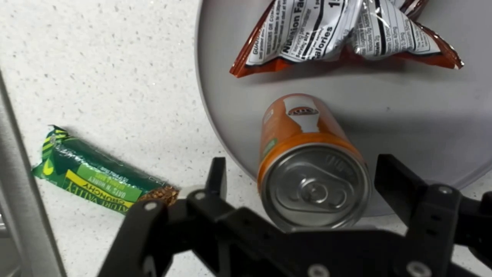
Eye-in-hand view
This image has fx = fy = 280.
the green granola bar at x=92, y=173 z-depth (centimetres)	23.1
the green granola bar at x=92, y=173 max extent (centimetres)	9.5
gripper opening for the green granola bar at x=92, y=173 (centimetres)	4.2
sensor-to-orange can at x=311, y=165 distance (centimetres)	13.6
